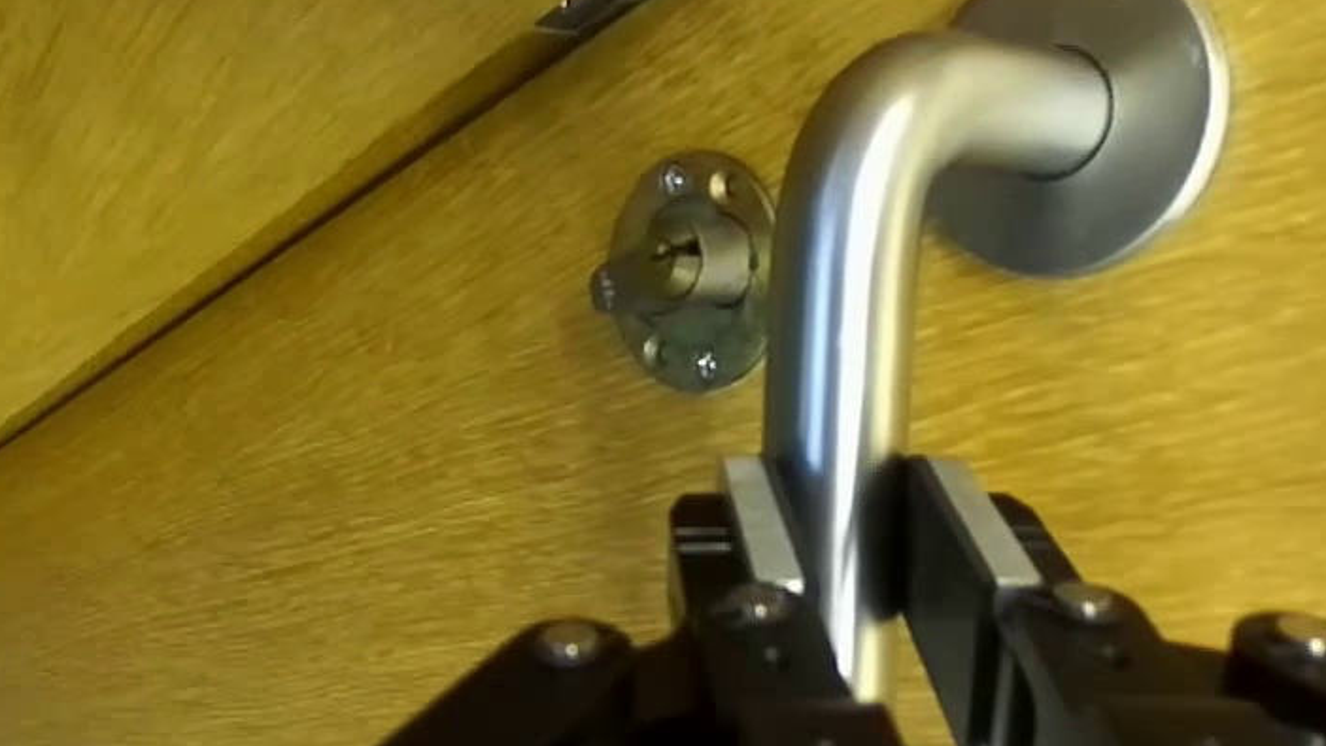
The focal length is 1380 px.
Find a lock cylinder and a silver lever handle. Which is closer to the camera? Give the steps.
Lock cylinder: at (694, 272), depth ≈ 24.8 cm
Silver lever handle: at (849, 272), depth ≈ 16.3 cm
Depths: 16.3 < 24.8
Answer: silver lever handle
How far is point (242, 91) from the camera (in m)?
0.25
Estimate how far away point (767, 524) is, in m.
0.15
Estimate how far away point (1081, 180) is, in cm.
20.1
